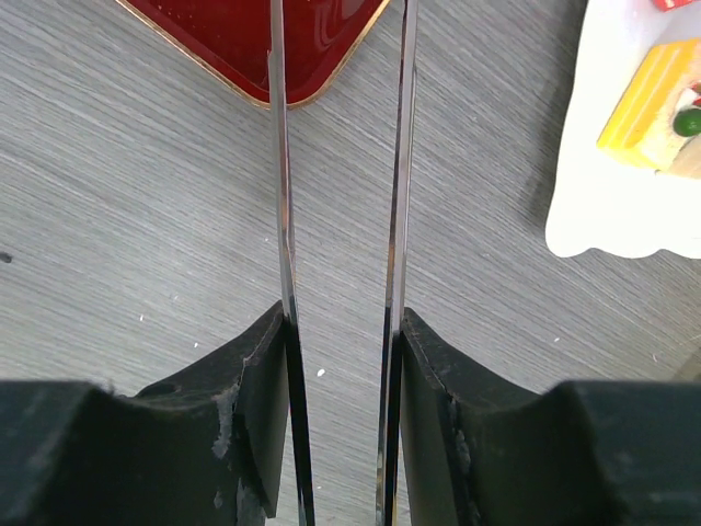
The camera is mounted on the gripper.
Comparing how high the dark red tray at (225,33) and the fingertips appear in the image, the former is higher.
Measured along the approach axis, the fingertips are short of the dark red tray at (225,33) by 13.7 cm.
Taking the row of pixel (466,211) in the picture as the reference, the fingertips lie below it.
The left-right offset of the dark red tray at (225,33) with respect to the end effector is 6.0 cm to the left.
